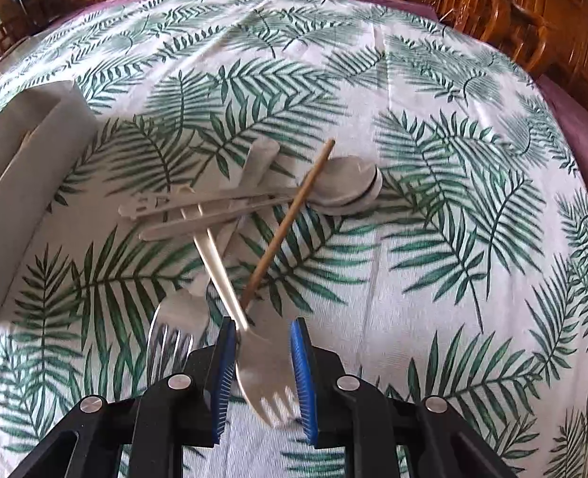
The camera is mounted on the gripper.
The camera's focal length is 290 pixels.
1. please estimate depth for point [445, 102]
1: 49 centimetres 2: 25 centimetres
2
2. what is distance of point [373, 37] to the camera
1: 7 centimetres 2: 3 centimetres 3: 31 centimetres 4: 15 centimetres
3
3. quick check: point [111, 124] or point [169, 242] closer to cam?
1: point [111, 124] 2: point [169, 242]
2
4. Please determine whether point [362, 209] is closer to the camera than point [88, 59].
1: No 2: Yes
2
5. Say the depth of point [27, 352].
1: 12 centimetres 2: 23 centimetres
1
